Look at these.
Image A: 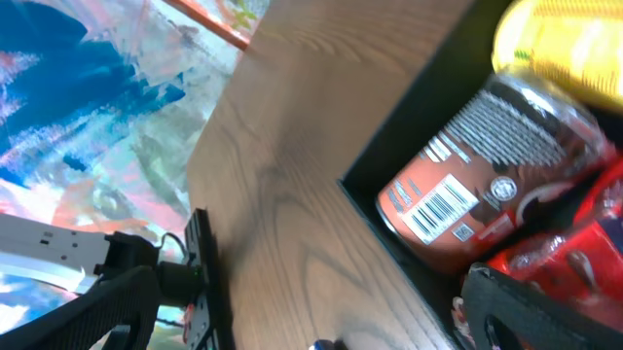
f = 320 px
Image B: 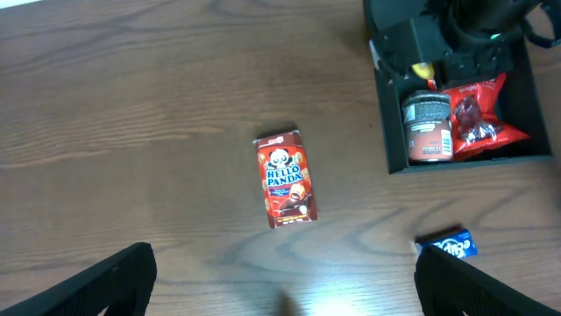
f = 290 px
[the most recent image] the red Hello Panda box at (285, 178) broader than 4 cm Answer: Yes.
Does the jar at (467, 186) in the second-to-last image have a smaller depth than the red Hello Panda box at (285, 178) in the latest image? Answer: Yes.
